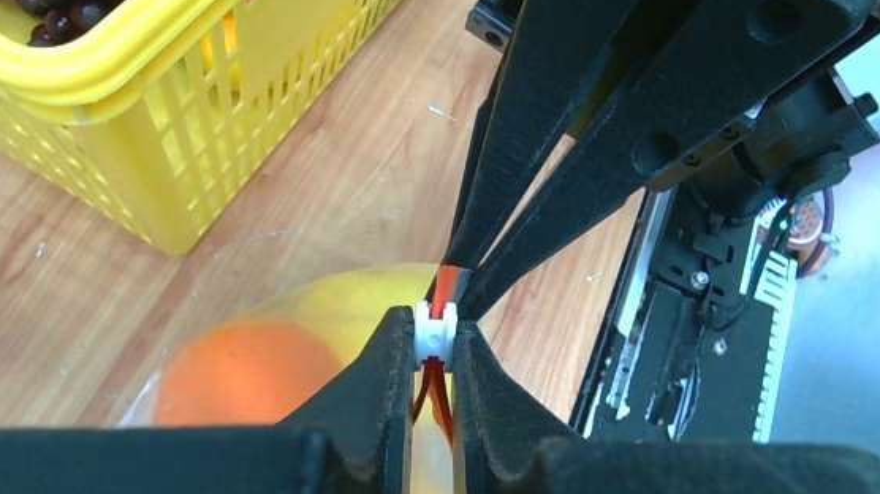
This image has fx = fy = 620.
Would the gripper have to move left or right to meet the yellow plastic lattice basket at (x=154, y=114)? left
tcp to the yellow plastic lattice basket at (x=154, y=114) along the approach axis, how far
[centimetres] 10.7 centimeters
